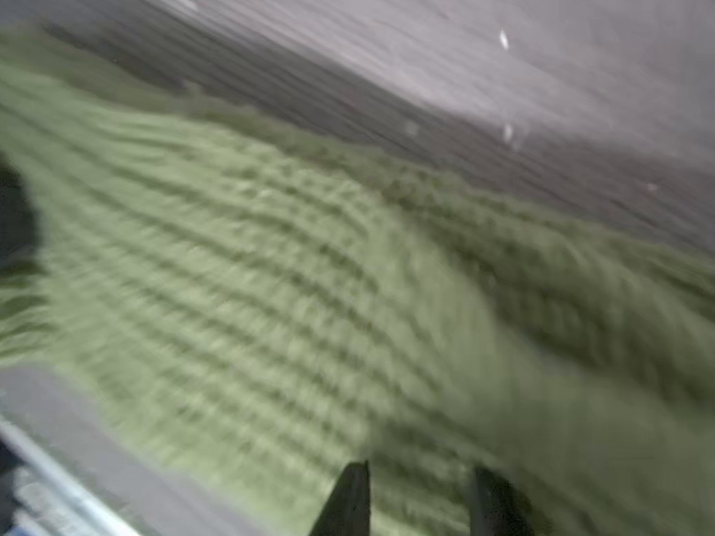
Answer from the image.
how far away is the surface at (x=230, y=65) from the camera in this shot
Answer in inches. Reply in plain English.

Approximately 4.6 inches.

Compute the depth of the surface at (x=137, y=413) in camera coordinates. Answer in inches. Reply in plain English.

Approximately 5.7 inches.

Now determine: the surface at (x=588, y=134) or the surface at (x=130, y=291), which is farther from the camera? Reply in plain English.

It would be the surface at (x=130, y=291).

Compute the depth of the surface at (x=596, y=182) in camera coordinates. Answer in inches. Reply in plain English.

I'd say 3.3 inches.

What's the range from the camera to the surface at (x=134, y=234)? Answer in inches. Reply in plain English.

Somewhere near 4.9 inches.

